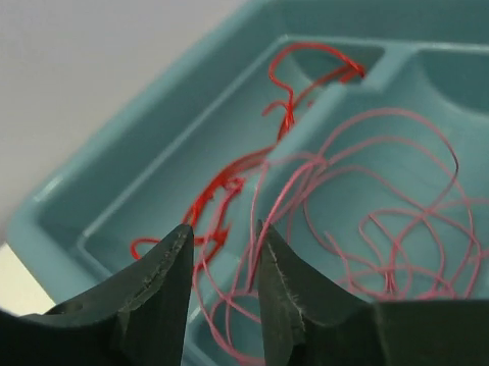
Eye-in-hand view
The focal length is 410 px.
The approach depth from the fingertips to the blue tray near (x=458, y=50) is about 15 centimetres.
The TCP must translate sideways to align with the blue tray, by 15 centimetres right.
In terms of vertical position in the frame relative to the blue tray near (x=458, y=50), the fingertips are further down.
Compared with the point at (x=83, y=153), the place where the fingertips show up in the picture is lower.
